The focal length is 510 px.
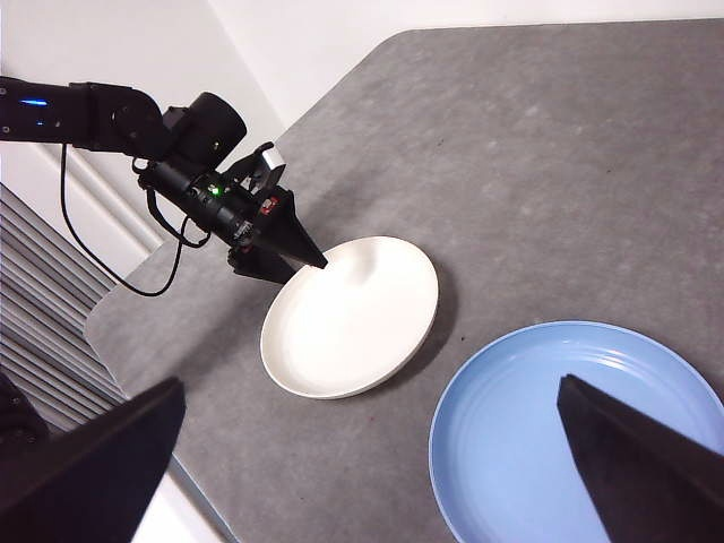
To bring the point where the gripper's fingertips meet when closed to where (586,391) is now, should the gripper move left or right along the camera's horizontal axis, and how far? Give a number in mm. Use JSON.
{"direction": "right", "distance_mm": 45}

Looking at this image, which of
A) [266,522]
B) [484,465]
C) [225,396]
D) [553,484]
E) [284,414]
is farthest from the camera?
[225,396]

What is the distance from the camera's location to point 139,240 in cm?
140.6

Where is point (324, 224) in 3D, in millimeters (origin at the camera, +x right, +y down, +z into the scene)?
(-62, -60, 673)

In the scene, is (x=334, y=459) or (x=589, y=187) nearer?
(x=334, y=459)

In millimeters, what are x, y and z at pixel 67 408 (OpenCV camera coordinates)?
(-849, 389, 1433)

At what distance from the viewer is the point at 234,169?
1.620ft

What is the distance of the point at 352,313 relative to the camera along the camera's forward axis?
0.54 metres

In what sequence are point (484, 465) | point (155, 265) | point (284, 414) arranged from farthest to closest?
point (155, 265)
point (284, 414)
point (484, 465)

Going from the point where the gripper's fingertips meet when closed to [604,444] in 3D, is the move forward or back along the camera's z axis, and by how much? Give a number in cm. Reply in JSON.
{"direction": "back", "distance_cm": 2.2}

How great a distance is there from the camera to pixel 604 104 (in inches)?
23.30

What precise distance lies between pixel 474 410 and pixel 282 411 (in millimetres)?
197

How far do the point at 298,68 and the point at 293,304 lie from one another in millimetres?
905

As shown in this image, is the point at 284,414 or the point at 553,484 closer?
the point at 553,484

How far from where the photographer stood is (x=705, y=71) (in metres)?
0.56

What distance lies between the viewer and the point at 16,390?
1.607ft

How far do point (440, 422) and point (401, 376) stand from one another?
7.7cm

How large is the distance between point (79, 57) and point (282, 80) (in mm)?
476

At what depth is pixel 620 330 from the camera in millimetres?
390

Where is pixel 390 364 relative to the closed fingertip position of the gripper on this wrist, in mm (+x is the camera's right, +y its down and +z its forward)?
(17, 57, 341)

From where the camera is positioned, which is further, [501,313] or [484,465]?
[501,313]

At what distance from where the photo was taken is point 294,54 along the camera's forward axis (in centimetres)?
124.9

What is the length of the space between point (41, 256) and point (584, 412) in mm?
1429

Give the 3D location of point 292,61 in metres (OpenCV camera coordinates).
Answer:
(-0.196, -0.521, 1.278)

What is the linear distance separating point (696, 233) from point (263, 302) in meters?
0.46

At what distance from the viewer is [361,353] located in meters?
0.49

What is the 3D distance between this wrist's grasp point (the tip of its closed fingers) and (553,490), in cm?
29.1
